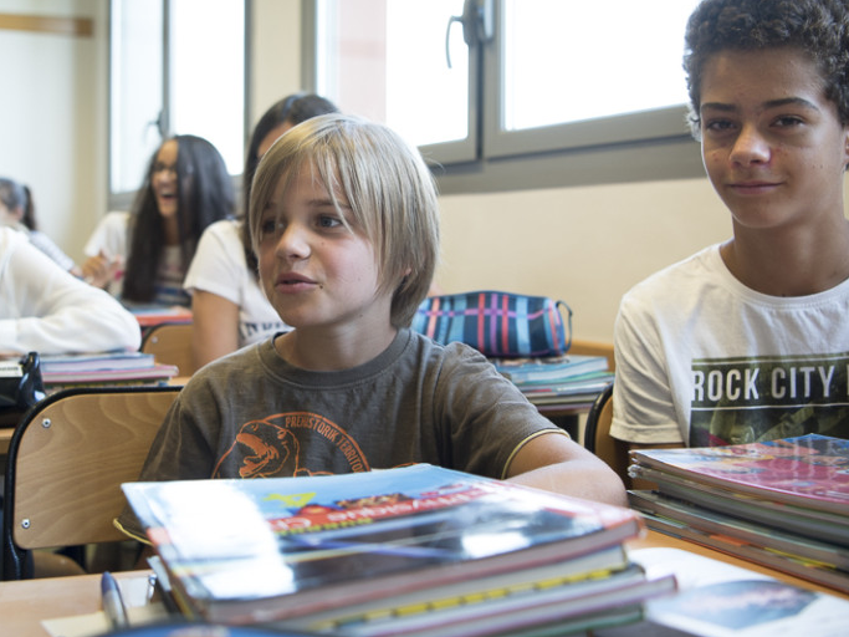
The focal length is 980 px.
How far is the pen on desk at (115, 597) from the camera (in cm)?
69.7
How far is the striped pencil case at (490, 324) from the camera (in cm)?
225.8
